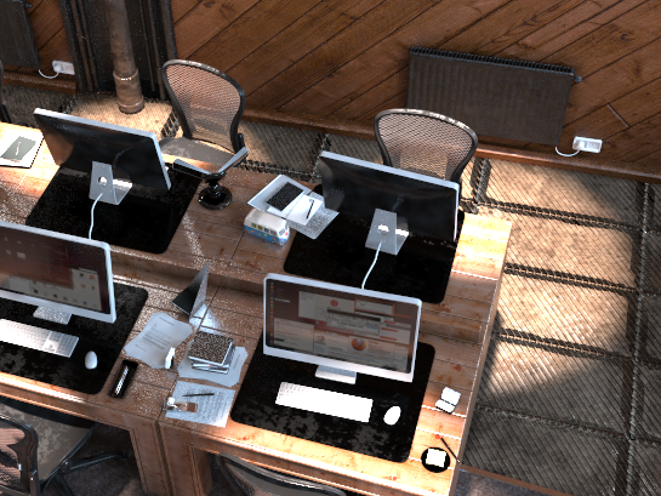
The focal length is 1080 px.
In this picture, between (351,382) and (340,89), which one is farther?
(340,89)

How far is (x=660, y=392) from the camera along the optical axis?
606cm

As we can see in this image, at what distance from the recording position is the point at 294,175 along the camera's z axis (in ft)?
23.7

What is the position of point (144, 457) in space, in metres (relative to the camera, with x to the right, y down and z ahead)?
(-0.92, 1.04, 5.32)

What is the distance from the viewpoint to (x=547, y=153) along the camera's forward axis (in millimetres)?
7206

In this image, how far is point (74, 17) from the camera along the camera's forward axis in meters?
7.29

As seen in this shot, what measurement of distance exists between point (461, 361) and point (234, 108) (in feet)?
6.95

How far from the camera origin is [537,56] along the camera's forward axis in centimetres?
669

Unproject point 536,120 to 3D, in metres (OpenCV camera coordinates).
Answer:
(1.30, -0.81, 6.95)

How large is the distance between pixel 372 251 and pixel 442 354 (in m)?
0.73

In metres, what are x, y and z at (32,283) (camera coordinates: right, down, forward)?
(-1.49, 0.18, 5.28)

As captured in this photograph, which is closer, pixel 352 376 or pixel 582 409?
pixel 352 376

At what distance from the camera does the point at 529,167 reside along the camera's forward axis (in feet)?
23.8

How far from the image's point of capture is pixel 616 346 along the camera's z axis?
20.6ft

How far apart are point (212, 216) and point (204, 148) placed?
0.94 metres

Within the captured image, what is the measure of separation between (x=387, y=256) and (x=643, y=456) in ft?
5.51

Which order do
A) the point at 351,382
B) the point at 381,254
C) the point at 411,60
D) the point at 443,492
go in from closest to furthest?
the point at 443,492
the point at 351,382
the point at 381,254
the point at 411,60

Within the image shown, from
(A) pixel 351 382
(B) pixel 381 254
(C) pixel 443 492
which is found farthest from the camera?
(B) pixel 381 254

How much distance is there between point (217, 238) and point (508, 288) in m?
1.85

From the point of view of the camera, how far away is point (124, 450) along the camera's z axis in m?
5.76

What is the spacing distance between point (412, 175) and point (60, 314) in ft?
6.30

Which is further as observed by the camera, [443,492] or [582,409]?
[582,409]

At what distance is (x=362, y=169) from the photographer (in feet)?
17.7
